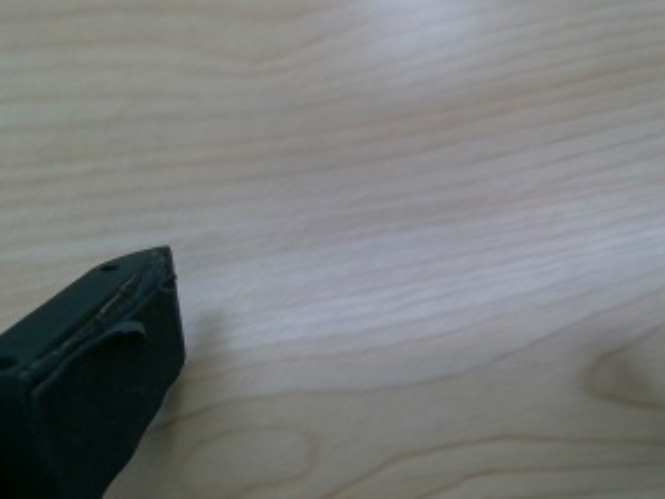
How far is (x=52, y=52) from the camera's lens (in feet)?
0.453

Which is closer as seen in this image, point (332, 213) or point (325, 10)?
point (332, 213)

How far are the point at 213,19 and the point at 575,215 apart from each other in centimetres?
10.6

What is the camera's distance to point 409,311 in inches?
4.13

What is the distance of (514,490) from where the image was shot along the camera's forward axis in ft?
0.296

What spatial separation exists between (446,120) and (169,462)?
0.096 m

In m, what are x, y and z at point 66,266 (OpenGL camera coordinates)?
(-0.057, -0.004, -0.114)

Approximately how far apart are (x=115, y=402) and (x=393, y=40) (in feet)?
0.354

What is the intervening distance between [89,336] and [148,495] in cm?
4.5

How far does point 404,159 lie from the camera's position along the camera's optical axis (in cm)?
11.9

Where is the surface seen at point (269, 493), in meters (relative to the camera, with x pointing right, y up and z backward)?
(-0.011, -0.045, -0.094)

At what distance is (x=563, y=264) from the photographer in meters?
0.106

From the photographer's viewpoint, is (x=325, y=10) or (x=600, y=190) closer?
(x=600, y=190)

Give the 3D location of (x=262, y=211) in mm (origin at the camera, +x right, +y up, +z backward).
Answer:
(-15, 9, -116)

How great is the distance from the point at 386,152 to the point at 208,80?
0.162ft

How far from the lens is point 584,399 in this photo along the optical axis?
3.76 inches

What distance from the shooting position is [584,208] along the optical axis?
111 millimetres

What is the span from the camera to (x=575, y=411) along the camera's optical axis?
0.095 metres

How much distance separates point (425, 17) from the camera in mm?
135

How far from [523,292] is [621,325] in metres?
0.021
